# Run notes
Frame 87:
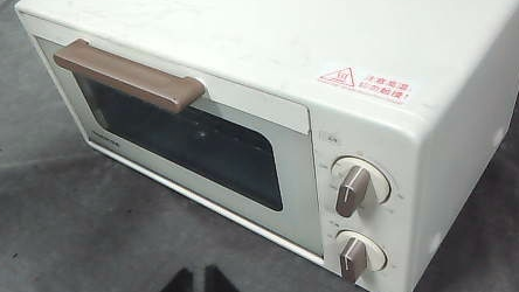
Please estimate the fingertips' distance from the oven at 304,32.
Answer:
25.7 centimeters.
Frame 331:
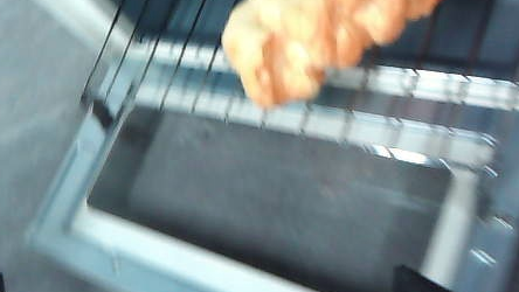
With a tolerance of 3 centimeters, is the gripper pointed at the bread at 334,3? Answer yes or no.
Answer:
No.
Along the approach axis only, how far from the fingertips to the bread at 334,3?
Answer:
13.9 centimeters.
